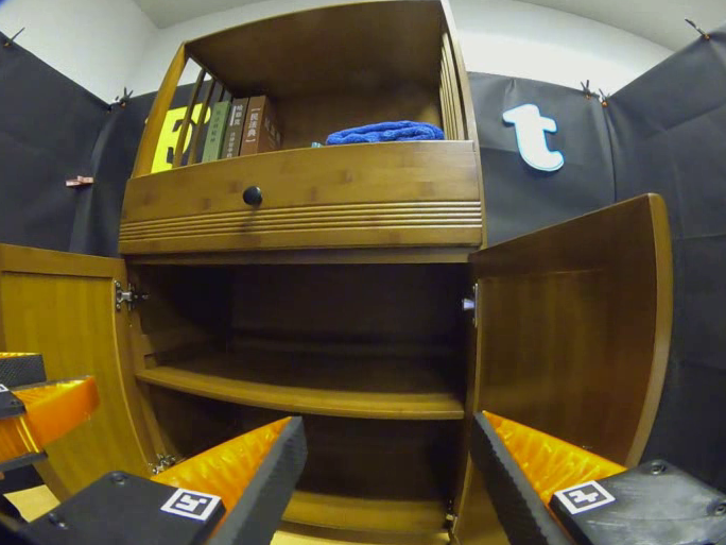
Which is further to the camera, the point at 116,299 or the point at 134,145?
the point at 134,145

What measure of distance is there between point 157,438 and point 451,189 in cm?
70.1

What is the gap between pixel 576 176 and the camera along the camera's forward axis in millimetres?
949

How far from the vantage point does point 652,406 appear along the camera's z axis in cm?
9.7

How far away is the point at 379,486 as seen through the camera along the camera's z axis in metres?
0.60

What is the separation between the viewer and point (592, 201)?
3.086ft

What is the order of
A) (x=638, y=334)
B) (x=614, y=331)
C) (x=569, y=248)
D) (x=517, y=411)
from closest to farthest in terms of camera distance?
(x=638, y=334) → (x=614, y=331) → (x=569, y=248) → (x=517, y=411)

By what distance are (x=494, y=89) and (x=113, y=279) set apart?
128.1 cm

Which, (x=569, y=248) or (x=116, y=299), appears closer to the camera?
(x=569, y=248)

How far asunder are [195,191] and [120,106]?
110.6 cm

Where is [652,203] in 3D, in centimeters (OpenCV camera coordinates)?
(12.2, -3.3, 10.2)

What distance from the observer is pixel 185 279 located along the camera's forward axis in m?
0.64

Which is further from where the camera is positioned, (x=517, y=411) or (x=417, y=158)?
(x=417, y=158)

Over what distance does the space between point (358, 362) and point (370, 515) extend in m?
0.36

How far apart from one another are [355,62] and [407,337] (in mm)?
746

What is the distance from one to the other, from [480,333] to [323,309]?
477mm

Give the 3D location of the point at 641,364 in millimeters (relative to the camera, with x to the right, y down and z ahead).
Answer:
(120, 47, 106)

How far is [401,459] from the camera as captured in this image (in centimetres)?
71.6

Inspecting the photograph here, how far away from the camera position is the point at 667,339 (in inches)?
3.84

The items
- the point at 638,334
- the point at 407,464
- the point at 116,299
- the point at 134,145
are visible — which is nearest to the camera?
the point at 638,334

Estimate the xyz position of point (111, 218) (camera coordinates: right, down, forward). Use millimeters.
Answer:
(-850, -200, 906)

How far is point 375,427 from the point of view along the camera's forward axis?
2.574ft

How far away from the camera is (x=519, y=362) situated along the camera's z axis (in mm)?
255
